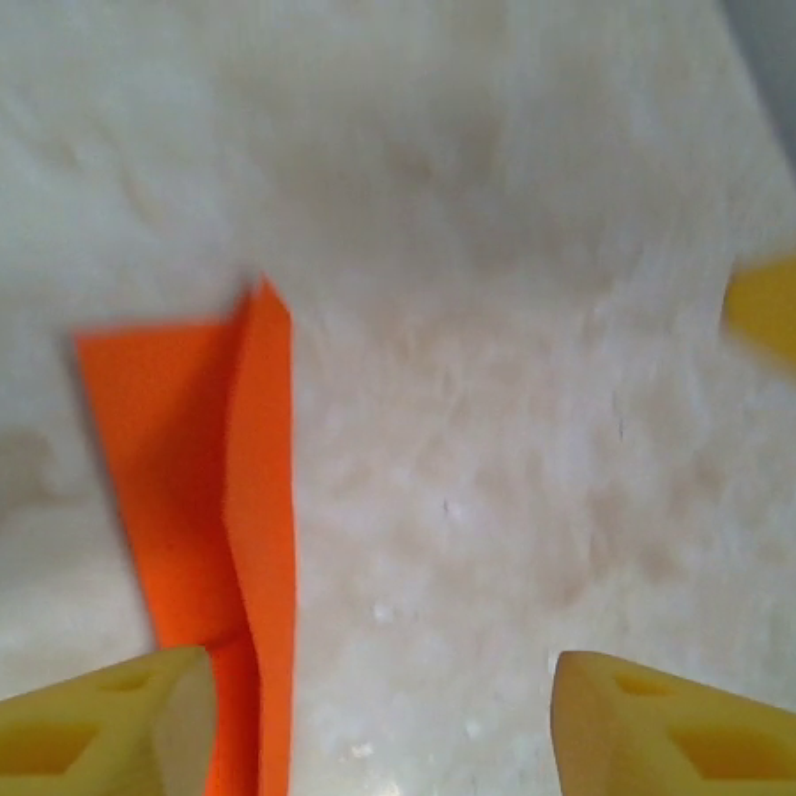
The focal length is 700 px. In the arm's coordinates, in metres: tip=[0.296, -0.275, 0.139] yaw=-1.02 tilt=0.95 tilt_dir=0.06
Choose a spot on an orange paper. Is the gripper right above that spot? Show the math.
Orange paper: at (190, 398)
Going straight down, the gripper lands at: (130, 681)
Offset right in the image ≈ 0.007 m
Offset up in the image ≈ 0.084 m
Image right, in the arm's axes = (cos(yaw), sin(yaw)) = (cos(-1.02), sin(-1.02)) = (0.523, -0.852)
Image up, in the arm's axes = (-sin(yaw), cos(yaw)) = (0.852, 0.523)
Move = offset right × image right + offset up × image up = 0.007 × (0.523, -0.852) + 0.084 × (0.852, 0.523) = (0.075, 0.038) m
New position = tip + move = (0.296, -0.275) + (0.075, 0.038) = (0.371, -0.237) m
Length of the move = √(0.075² + 0.038²) = 0.084 m
Lined up (within 0.02 m)? 0.084 ≥ 0.02, so no
